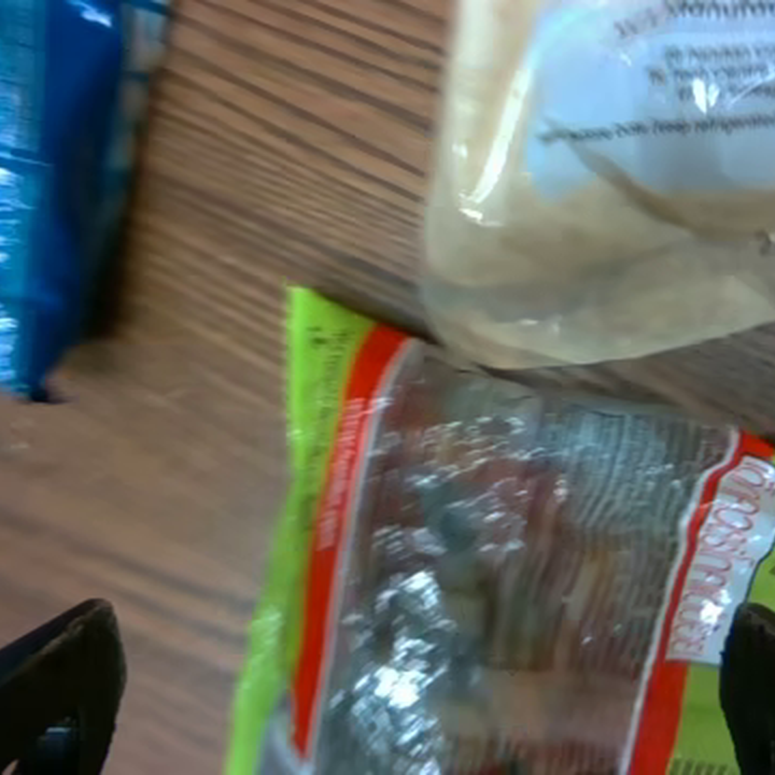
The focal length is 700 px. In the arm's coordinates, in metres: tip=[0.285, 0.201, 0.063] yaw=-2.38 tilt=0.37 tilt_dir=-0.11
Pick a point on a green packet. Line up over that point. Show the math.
Green packet: at (532, 534)
Spot straight below the gripper: (487, 500)
Error right in the image ≈ 0.011 m
Error up in the image ≈ -0.008 m
Image right, in the arm's axes = (cos(yaw), sin(yaw)) = (cos(-2.38), sin(-2.38)) = (-0.724, -0.690)
Image up, in the arm's axes = (-sin(yaw), cos(yaw)) = (0.690, -0.724)
Move = error right * image right + error up * image up = 0.011 * (-0.724, -0.690) + (-0.008) * (0.690, -0.724) = (-0.013, -0.002) m
New position = tip + move = (0.285, 0.201) + (-0.013, -0.002) = (0.272, 0.199) m
Length of the move = sqrt((-0.013)^2 + (-0.002)^2) = 0.013 m
Already lined up (within 0.02 m)? 0.013 < 0.02, so yes
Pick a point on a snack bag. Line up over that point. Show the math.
Snack bag: at (722, 162)
Spot straight below the gripper: (487, 500)
Error right in the image ≈ 0.039 m
Error up in the image ≈ 0.066 m
Image right, in the arm's axes = (cos(yaw), sin(yaw)) = (cos(-2.38), sin(-2.38)) = (-0.724, -0.690)
Image up, in the arm's axes = (-sin(yaw), cos(yaw)) = (0.690, -0.724)
Move = error right * image right + error up * image up = 0.039 * (-0.724, -0.690) + 0.066 * (0.690, -0.724) = (0.017, -0.075) m
New position = tip + move = (0.285, 0.201) + (0.017, -0.075) = (0.302, 0.126) m
Length of the move = sqrt(0.017^2 + (-0.075)^2) = 0.077 m
Already lined up (within 0.02 m)? 0.077 >= 0.02, so no
